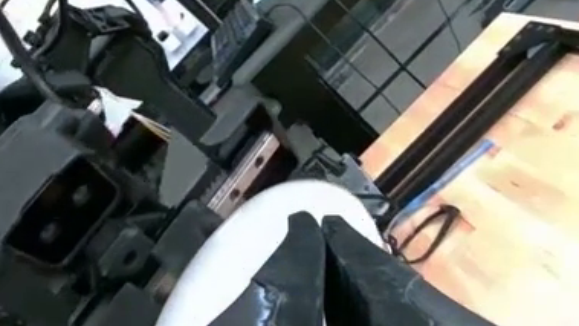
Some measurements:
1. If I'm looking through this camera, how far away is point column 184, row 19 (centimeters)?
242.2
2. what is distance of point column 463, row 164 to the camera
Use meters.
0.601
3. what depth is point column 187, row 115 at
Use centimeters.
56.0
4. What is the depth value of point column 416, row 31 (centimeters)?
260.4
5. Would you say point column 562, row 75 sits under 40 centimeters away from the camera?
no
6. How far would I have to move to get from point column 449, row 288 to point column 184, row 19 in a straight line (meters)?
2.203
